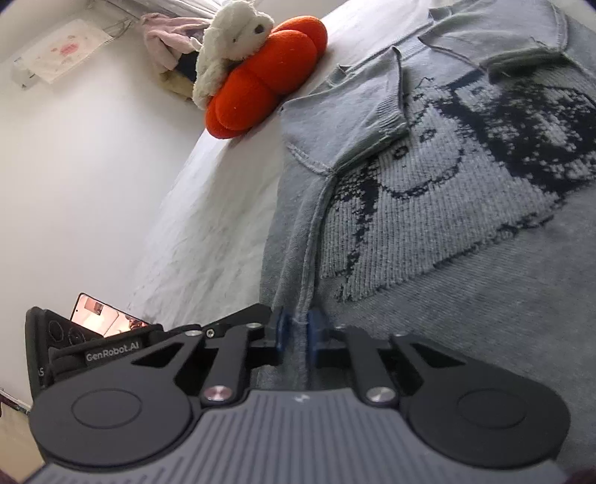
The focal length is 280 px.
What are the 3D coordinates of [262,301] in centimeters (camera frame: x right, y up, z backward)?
(-2.6, -3.7, -18.4)

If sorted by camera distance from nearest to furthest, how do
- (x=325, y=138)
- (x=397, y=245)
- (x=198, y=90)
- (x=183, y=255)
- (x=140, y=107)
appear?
(x=397, y=245) < (x=325, y=138) < (x=183, y=255) < (x=198, y=90) < (x=140, y=107)

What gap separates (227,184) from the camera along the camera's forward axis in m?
0.427

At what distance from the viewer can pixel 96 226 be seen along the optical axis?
4.666 ft

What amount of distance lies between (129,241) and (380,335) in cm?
187.6

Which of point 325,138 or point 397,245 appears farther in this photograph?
point 325,138

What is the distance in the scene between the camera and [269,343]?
93 millimetres

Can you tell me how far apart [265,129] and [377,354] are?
43.8 cm

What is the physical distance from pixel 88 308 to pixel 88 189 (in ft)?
5.039

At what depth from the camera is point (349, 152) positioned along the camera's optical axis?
7.00 inches

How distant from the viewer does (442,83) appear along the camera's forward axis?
150 mm

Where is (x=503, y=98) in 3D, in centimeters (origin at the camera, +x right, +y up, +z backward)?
(11.2, 8.3, -10.5)

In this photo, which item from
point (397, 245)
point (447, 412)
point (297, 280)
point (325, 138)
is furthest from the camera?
point (325, 138)

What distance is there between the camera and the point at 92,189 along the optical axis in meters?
1.420

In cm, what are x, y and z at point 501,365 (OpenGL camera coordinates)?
(6.4, -3.8, -6.5)

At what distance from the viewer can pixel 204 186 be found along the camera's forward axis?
1.849 ft

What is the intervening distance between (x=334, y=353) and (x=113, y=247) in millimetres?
1856

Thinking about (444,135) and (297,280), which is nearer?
(444,135)

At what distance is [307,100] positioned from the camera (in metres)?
0.299

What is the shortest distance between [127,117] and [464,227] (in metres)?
2.281

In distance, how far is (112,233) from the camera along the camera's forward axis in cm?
149.2

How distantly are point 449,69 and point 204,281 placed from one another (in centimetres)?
31.3
